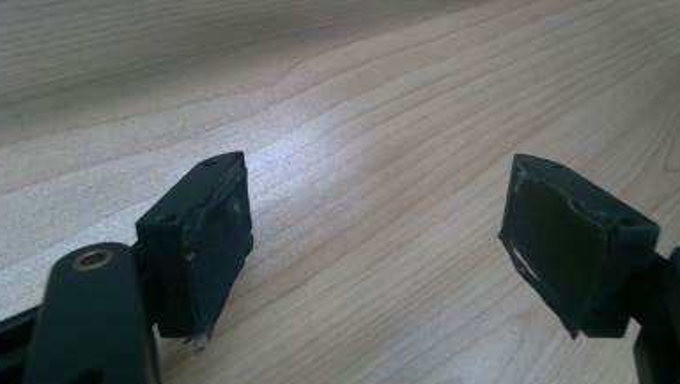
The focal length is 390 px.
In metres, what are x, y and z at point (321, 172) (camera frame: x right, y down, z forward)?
(-0.006, -0.007, 0.137)

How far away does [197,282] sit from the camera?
7.4 centimetres

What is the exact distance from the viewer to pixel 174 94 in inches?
5.08

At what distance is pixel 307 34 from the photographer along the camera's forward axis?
15.6cm

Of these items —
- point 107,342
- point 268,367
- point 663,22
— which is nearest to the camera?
point 107,342

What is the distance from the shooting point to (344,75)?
156 mm

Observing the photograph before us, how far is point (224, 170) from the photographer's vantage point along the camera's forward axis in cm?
8.9

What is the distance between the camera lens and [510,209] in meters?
0.099

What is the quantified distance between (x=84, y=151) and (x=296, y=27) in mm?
90

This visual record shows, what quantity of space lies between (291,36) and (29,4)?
0.084 meters

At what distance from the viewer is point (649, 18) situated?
26.8cm

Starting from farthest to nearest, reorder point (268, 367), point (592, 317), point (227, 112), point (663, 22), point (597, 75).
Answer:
point (663, 22) → point (597, 75) → point (227, 112) → point (268, 367) → point (592, 317)

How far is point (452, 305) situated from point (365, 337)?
35mm

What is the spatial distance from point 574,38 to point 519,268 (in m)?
0.195

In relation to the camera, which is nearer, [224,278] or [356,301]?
[224,278]

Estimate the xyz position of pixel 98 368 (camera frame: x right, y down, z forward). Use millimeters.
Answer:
(-30, 22, 49)

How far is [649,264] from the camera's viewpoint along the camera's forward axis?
69mm

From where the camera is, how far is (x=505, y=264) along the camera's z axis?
5.88 inches

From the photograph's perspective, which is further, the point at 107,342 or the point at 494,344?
the point at 494,344

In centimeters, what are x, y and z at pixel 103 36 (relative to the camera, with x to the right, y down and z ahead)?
(-7.8, -5.2, 12.8)

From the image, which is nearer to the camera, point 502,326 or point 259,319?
point 259,319

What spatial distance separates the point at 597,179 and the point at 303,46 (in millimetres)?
155

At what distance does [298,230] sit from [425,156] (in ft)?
0.204
